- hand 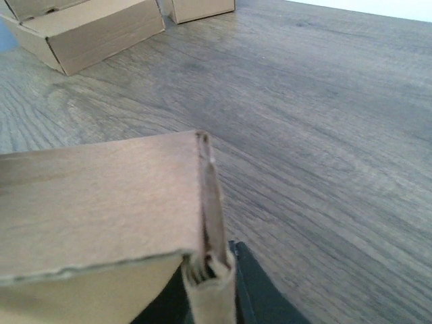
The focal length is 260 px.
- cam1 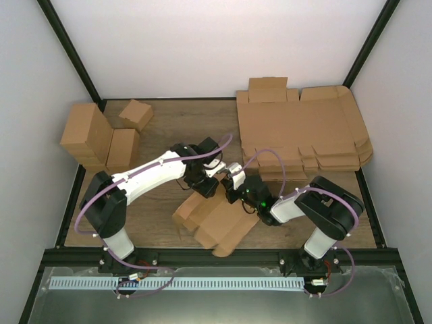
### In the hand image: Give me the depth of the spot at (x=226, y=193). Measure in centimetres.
~20.1 cm

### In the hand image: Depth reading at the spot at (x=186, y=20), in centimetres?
~45.8 cm

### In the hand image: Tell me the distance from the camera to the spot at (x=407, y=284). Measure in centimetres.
~14.6 cm

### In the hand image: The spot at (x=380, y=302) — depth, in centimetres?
~14.1 cm

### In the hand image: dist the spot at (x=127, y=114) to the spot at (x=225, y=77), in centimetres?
~12.4 cm

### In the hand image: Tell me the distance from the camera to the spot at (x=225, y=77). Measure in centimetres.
~32.0 cm

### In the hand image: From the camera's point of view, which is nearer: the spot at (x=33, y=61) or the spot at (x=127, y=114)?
The spot at (x=127, y=114)

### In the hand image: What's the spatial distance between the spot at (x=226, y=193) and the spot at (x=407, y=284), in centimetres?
~12.2 cm

